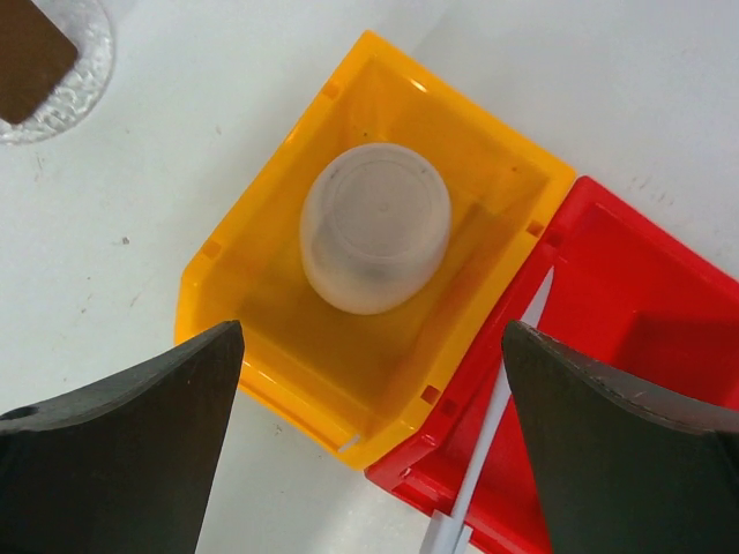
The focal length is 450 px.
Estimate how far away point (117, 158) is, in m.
0.273
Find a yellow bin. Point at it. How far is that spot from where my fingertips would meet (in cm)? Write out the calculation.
Where the fingertips would meet: pixel (370, 330), depth ≈ 14.9 cm
Yellow bin: pixel (358, 380), depth ≈ 26.7 cm
Ahead = object depth - fingertip depth = 26.7 - 14.9 = 11.8 cm
Right of the fingertips ≈ -0.8 cm
Down from the fingertips ≈ 4.3 cm
Straight-line distance = √(ahead² + right² + down²) = √(11.8² + (-0.8)² + 4.3²) = 12.6 cm
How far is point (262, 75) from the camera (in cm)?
28.3
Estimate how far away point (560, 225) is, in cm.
20.5
